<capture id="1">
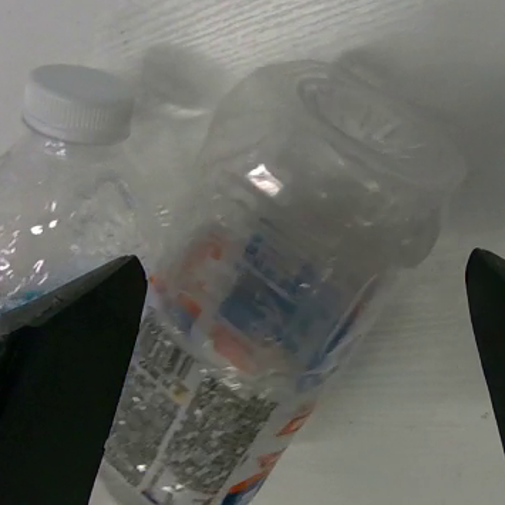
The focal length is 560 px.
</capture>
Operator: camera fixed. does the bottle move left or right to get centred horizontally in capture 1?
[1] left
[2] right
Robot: 2
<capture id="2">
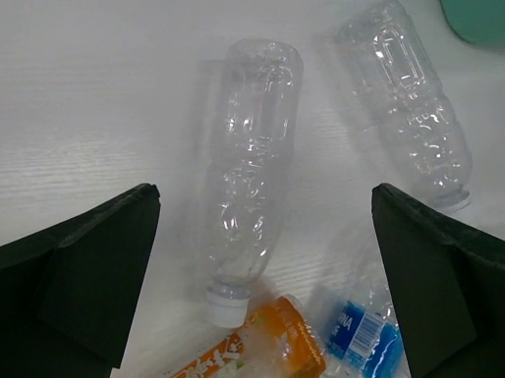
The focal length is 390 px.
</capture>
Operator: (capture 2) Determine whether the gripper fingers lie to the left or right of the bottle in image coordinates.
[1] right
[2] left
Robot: 2
